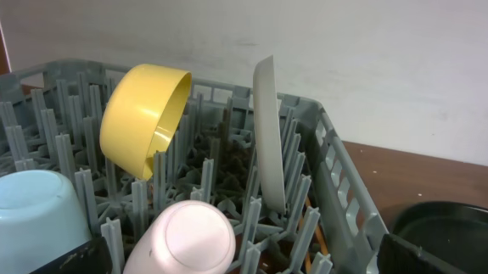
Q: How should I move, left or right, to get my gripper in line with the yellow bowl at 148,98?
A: left
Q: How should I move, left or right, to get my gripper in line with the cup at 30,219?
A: left
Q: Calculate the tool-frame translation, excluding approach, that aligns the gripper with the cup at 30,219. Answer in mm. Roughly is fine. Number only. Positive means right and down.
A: (-140, 45)
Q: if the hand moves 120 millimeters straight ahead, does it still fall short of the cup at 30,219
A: no
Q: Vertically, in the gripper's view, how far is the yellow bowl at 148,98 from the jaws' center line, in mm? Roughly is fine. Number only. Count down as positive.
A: -13
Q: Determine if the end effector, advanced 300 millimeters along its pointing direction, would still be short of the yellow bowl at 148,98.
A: no
